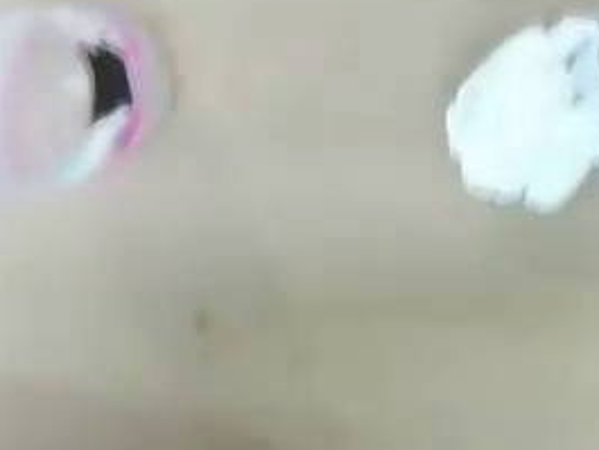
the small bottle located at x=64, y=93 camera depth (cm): 23.8
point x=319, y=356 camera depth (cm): 28.7
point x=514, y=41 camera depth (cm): 22.8
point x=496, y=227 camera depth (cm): 26.4
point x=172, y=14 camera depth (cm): 28.2
